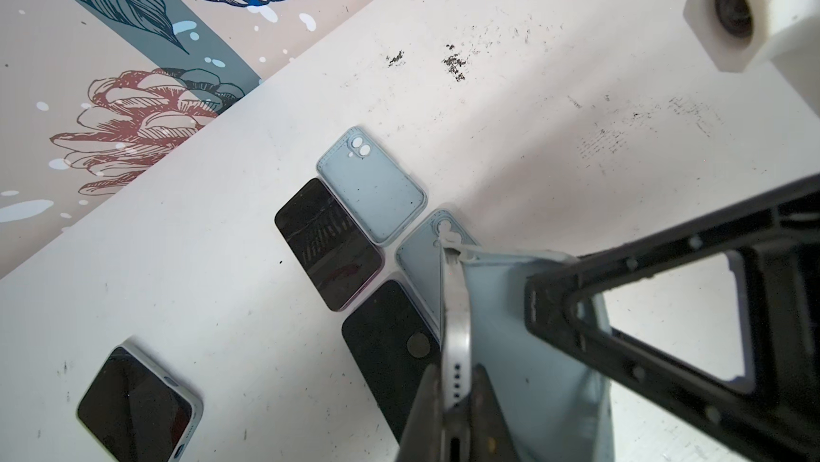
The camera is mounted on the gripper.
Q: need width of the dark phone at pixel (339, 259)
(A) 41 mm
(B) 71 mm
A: B
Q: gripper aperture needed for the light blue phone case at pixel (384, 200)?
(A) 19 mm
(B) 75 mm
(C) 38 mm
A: B
